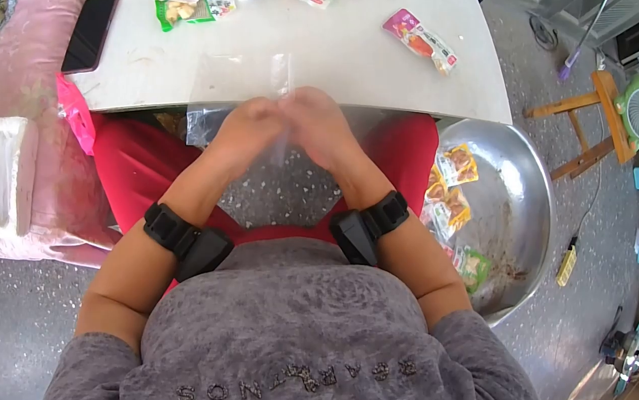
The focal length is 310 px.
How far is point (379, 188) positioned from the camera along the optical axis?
0.343 m

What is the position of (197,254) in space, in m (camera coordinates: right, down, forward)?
(-0.121, 0.056, 0.289)

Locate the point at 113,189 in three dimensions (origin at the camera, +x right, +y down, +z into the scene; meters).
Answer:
(-0.313, -0.015, 0.398)

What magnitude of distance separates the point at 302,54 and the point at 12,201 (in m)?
0.535

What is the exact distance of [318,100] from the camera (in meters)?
0.341

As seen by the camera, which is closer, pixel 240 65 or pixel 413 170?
pixel 240 65

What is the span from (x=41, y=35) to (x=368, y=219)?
0.711 m

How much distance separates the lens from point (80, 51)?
34.6cm

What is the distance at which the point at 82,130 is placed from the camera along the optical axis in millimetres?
360

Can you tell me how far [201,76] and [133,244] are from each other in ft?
0.843

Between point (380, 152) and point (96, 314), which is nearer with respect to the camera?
point (96, 314)

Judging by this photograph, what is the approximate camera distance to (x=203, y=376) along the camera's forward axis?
6.61 inches

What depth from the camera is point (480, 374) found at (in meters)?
0.182

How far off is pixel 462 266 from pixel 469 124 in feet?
1.538

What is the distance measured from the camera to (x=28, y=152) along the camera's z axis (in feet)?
1.127

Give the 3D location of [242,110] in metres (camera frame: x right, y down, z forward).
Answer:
(-0.082, -0.099, 0.321)

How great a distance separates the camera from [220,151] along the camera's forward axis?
0.306 m

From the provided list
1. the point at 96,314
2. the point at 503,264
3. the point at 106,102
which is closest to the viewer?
the point at 96,314

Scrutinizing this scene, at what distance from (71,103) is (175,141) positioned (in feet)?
0.677

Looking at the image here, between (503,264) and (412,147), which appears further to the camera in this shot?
(503,264)

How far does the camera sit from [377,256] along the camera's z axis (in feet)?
1.140

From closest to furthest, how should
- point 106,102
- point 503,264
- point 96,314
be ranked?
point 96,314 < point 106,102 < point 503,264

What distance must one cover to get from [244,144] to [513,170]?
3.395ft
